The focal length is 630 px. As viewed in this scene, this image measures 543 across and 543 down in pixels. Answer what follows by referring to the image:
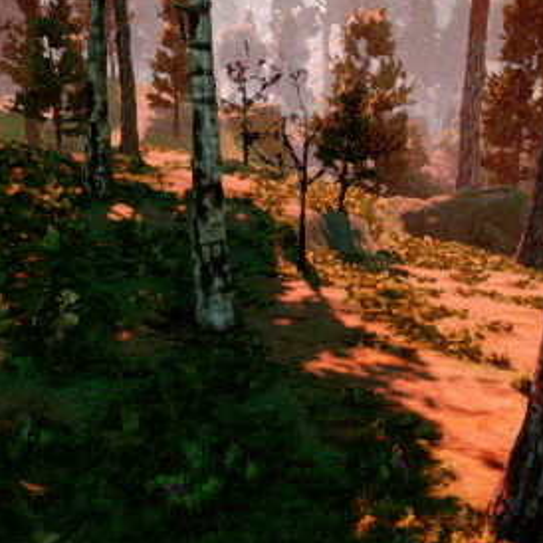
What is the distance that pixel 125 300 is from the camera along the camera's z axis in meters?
10.3

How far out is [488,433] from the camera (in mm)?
6700

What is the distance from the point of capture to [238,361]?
831cm

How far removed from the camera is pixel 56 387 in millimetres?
7801

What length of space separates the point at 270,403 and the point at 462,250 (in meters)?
15.4

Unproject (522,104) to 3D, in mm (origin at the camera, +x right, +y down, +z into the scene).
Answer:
(18172, -12051, 43829)

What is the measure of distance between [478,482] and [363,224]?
14149mm

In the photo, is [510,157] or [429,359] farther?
[510,157]

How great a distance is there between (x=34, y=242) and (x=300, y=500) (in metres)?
6.96

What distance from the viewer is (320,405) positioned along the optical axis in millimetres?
7254

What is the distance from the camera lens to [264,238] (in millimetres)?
15133

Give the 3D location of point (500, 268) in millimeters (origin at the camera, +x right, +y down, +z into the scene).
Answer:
(6465, -67, 17024)

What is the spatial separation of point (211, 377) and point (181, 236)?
20.1 feet

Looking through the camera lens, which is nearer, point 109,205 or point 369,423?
point 369,423

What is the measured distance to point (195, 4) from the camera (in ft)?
28.1

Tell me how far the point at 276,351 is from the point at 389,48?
4222 cm

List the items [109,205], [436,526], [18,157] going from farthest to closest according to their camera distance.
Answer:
[18,157], [109,205], [436,526]

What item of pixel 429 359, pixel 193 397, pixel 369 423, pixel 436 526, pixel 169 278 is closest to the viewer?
pixel 436 526

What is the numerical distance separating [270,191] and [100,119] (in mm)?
5760

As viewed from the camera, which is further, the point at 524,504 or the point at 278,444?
the point at 278,444

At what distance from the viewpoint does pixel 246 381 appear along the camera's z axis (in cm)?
790

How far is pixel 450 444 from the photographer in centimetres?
639

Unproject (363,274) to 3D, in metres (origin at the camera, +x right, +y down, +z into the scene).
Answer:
(2.20, 0.09, 14.57)
